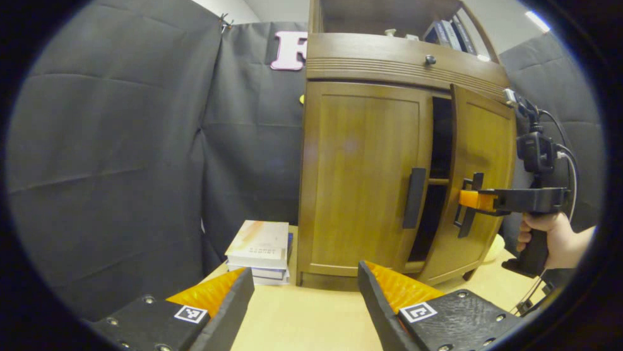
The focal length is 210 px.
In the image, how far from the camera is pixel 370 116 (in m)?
0.41

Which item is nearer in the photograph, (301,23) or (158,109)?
(158,109)

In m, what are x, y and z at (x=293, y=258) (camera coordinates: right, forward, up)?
(-0.062, 0.658, -0.336)

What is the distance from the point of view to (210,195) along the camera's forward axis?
92.7cm

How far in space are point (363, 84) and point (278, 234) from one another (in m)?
0.58

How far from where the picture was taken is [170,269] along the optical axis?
631 mm

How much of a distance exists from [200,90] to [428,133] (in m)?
1.01

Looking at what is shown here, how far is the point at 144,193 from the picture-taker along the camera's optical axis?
1.876ft

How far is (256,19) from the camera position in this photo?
0.96 meters

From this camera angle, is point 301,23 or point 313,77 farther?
point 301,23

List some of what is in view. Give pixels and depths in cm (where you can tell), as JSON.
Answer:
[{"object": "table", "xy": [304, 329]}, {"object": "shoe cabinet", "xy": [399, 152], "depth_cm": 41.3}]

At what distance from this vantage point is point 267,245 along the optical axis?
575 mm

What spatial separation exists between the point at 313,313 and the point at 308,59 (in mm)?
742

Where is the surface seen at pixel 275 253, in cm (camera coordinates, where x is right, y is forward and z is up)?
(-10.2, 53.8, -25.6)

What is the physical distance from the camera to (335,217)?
0.46 metres

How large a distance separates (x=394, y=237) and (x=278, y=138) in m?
0.74

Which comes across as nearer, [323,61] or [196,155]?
[323,61]

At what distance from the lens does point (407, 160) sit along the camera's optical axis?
1.357ft
